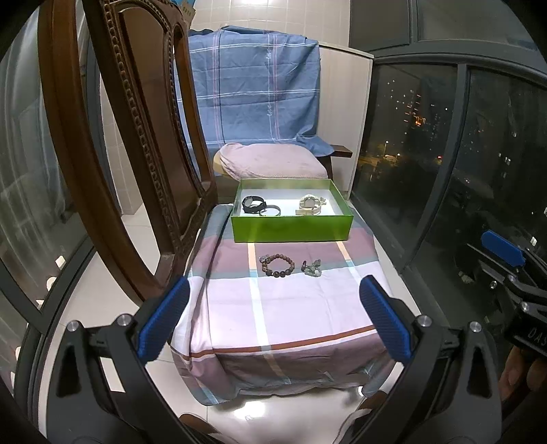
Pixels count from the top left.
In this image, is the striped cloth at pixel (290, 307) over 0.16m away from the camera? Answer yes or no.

yes

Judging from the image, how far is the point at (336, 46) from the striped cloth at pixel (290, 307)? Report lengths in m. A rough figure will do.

1.40

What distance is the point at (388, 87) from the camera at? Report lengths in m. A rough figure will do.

0.95

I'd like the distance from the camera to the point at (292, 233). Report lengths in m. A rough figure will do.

0.47

